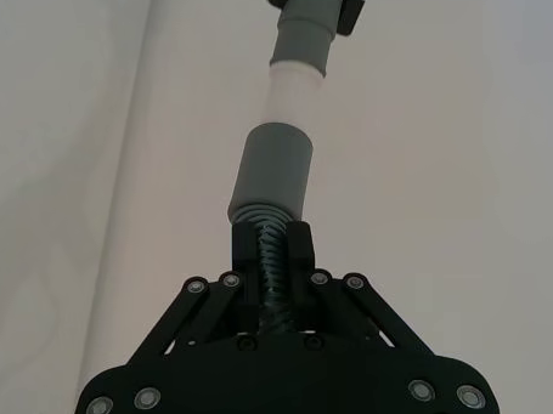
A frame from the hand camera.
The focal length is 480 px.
[request] Compare the depth of pixel (186, 402) and pixel (57, 384); which is closer to the camera?
A. pixel (186, 402)
B. pixel (57, 384)
[reply] A.
[request] Who is nearer to the camera, pixel (80, 60) or pixel (203, 268)?
A. pixel (80, 60)
B. pixel (203, 268)
[reply] A.
[request] Of pixel (58, 347) and pixel (365, 373), which is a longer way from the camera?
A. pixel (58, 347)
B. pixel (365, 373)
[reply] A.
